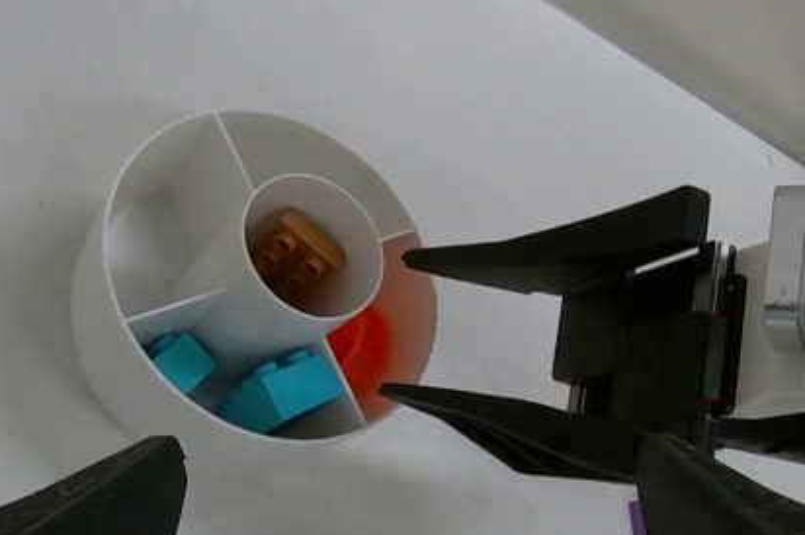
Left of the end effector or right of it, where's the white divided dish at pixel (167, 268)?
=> left
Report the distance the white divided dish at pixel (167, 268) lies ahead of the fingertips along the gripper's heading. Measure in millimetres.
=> 188
